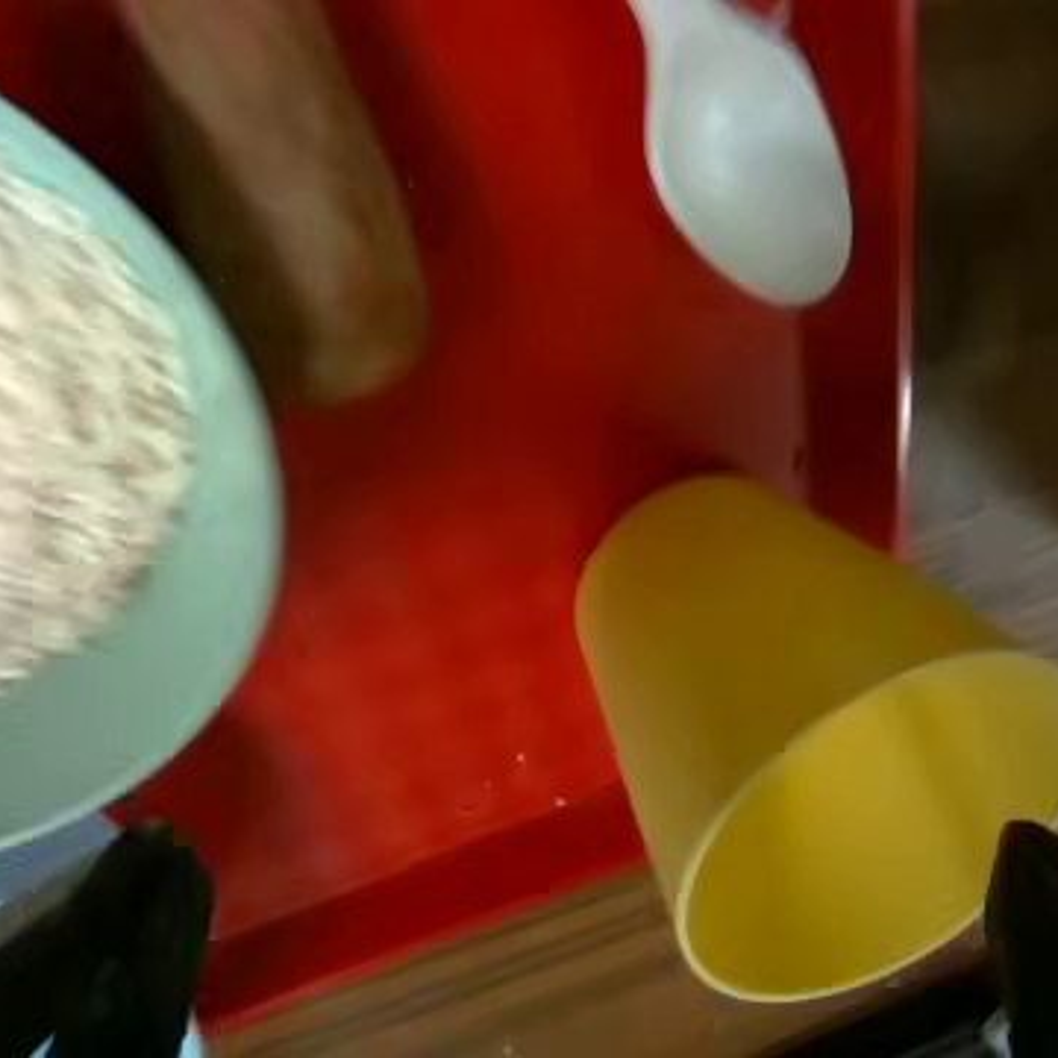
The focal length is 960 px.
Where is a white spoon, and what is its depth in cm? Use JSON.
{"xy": [750, 154], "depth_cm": 16.8}
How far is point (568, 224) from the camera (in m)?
0.174
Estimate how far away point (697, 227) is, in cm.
17.3
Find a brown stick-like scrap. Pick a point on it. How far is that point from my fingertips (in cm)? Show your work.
Where the fingertips would meet: pixel (591, 870), depth: about 9.5 cm
Brown stick-like scrap: pixel (283, 180), depth: about 12.8 cm
Forward = object depth - fingertip depth = 12.8 - 9.5 = 3.3 cm
Right of the fingertips: about -4.2 cm
Down from the fingertips: about -8.1 cm
Straight-line distance = sqrt(forward^2 + right^2 + down^2) = sqrt(3.3^2 + (-4.2)^2 + (-8.1)^2) = 9.7 cm
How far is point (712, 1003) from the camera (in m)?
0.323
